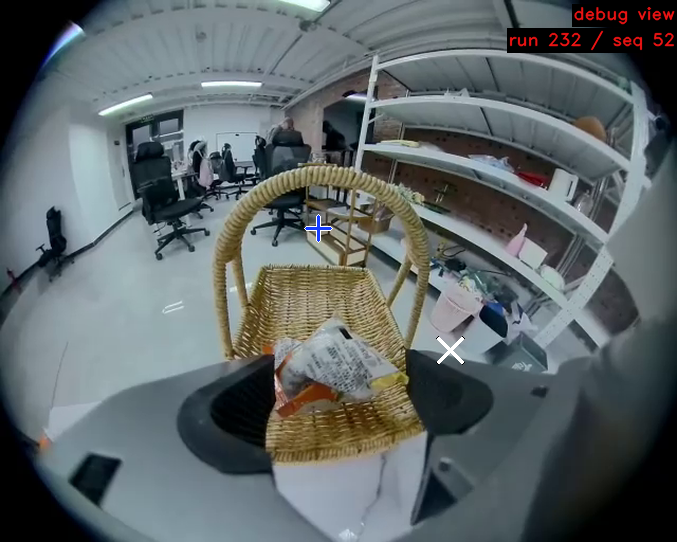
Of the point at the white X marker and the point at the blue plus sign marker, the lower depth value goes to the point at the white X marker.
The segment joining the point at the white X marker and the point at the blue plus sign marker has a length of 1.6m.
